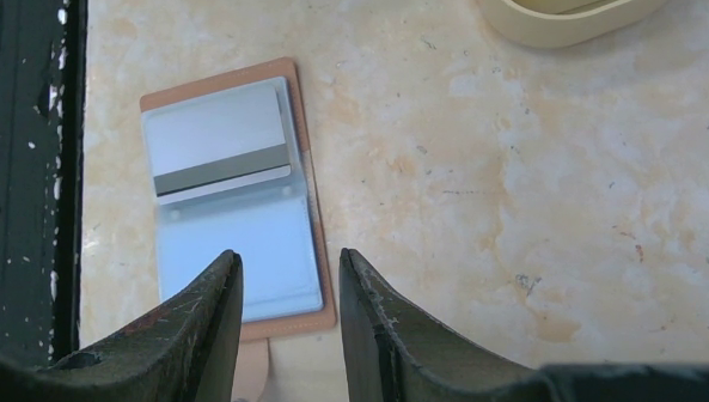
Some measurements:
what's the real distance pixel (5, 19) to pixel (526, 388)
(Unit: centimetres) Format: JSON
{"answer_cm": 43.8}

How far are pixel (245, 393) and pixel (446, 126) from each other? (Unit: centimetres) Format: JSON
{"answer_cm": 18.3}

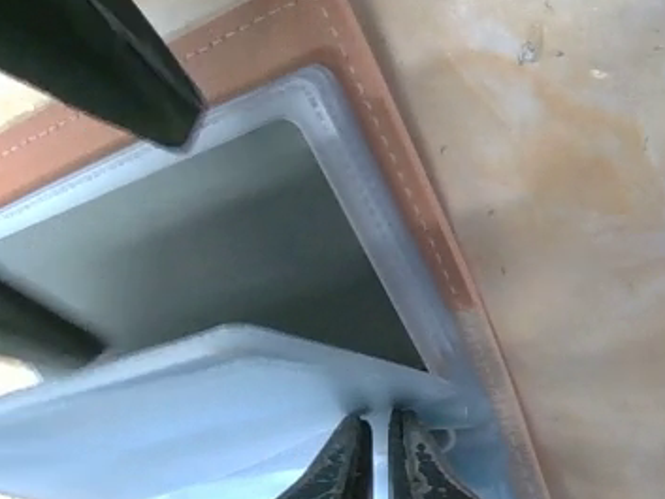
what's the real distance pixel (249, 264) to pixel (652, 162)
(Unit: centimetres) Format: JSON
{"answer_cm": 7.5}

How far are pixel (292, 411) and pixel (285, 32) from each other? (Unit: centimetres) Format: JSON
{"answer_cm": 6.5}

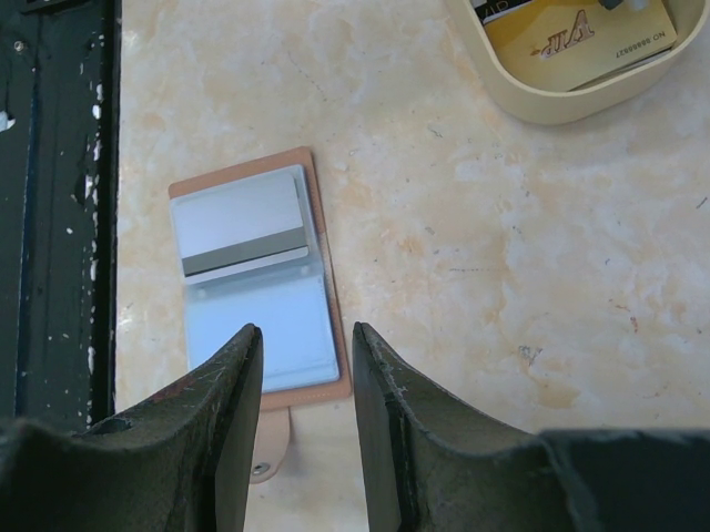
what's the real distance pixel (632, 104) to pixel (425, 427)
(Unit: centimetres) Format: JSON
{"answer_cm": 27.5}

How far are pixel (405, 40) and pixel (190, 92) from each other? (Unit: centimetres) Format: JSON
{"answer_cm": 15.6}

